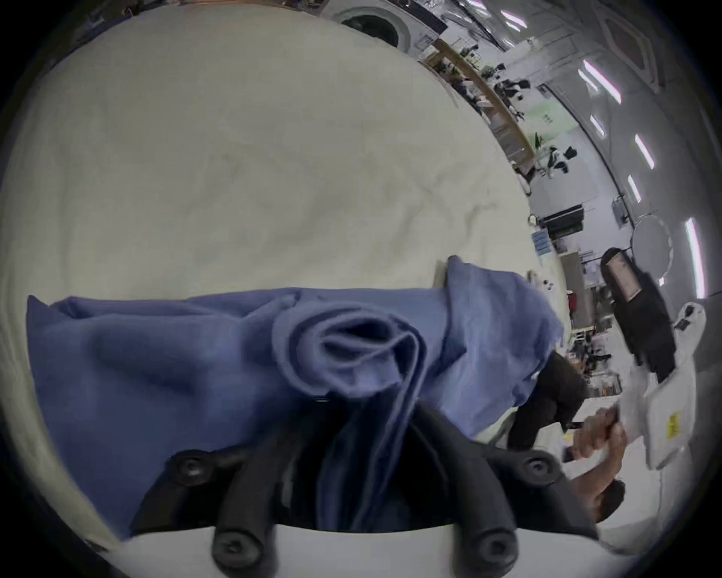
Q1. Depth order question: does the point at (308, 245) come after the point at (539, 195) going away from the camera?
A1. nope

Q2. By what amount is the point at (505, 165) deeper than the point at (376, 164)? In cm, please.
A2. It's 42.3 cm deeper.

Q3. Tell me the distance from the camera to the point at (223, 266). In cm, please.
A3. I'd say 9.1 cm.

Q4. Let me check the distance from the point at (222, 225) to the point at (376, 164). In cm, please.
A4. They're about 13.5 cm apart.

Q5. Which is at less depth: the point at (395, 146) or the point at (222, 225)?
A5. The point at (222, 225) is closer to the camera.

